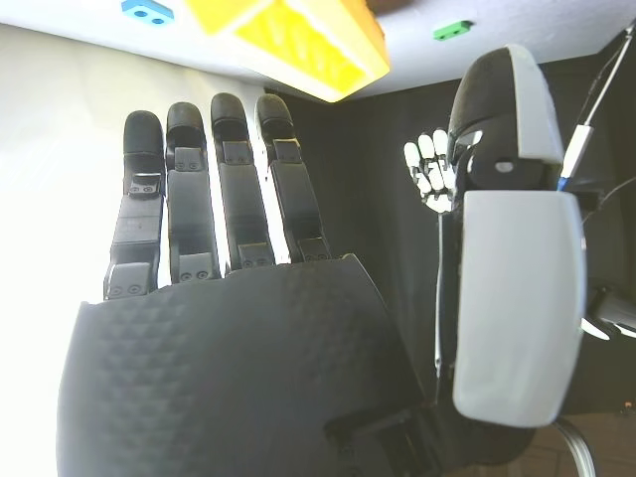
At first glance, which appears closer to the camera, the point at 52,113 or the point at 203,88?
the point at 52,113

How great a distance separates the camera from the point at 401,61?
0.654m

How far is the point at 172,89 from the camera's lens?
0.548 m

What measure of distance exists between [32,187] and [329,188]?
724 millimetres

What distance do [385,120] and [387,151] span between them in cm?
9.3

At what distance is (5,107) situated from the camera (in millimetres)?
352

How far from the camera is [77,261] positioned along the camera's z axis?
1.289 feet

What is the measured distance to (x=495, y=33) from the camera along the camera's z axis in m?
0.551

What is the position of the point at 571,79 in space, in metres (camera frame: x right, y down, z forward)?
(0.627, -0.441, 0.743)

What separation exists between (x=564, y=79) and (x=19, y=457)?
1239 mm

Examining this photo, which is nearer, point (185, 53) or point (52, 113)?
point (52, 113)

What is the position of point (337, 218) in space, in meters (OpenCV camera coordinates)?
(0.054, -0.118, 0.984)

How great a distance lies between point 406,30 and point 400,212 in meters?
0.563

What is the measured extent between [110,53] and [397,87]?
2.222ft

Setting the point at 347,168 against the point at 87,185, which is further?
the point at 347,168

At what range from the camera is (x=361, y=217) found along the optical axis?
3.403ft

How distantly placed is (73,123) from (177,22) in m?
0.203

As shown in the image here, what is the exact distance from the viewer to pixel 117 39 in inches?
17.85

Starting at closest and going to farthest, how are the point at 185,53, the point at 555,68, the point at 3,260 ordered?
the point at 3,260 → the point at 185,53 → the point at 555,68

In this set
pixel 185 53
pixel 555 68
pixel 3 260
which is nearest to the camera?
pixel 3 260

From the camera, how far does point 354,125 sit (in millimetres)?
996

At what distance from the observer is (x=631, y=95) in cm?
70.9

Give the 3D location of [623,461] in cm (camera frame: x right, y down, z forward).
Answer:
(158.6, 107.3, 151.5)
